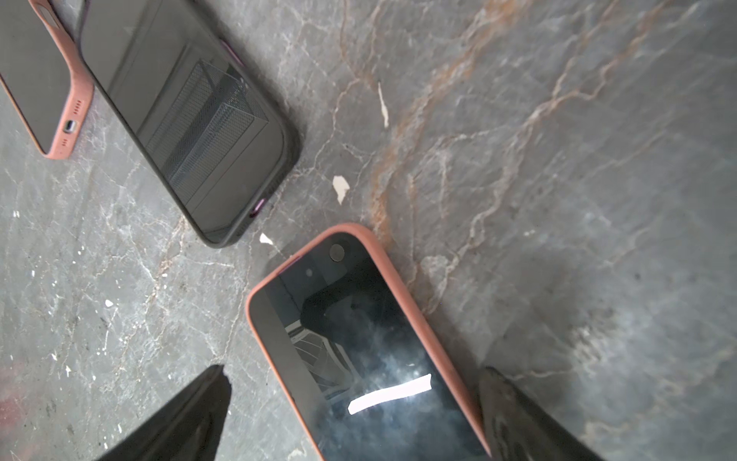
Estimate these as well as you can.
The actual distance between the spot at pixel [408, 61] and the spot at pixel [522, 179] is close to 5.6cm.
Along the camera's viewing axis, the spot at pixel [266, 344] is 12.5cm out.
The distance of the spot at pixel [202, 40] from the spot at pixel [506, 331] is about 16.9cm.
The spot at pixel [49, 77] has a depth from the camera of 16.7cm.
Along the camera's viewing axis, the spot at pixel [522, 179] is 8.6cm out.
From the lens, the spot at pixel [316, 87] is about 10.9cm away.
